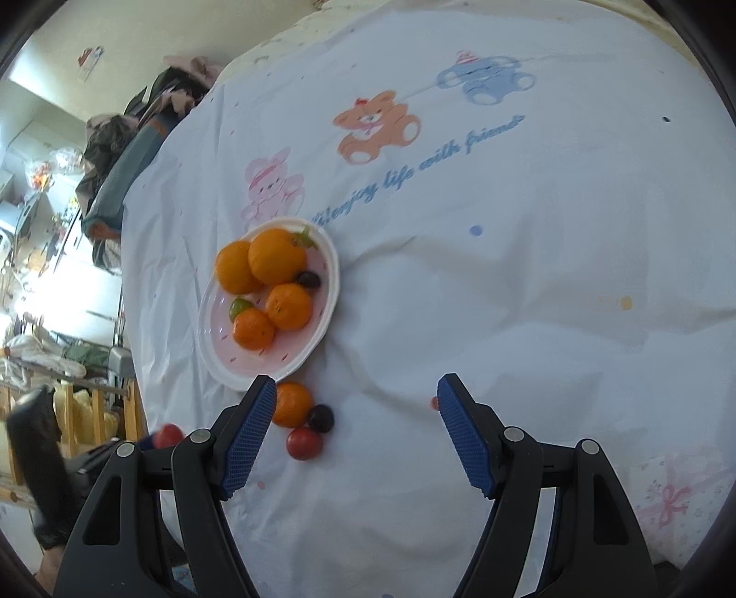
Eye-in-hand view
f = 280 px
(1) Depth reading at the point at (308, 100)? Answer in a sentence.
Solution: It's 15 in away.
(2) Depth reading at the point at (367, 496)? Answer in a sentence.
Solution: It's 7 in away.
(3) Depth reading at the point at (285, 185)? Answer in a sentence.
Solution: It's 14 in away.
(4) Depth reading at the point at (302, 539)? Answer in a sentence.
Solution: It's 7 in away.
(5) Depth reading at the point at (361, 445)? Answer in a sentence.
Solution: It's 8 in away.
(6) Depth reading at the point at (236, 443)? Answer in a sentence.
Solution: It's 3 in away.
(7) From this vantage point, how far off is the point at (436, 483)? Answer in a sentence.
Solution: That's 6 in.
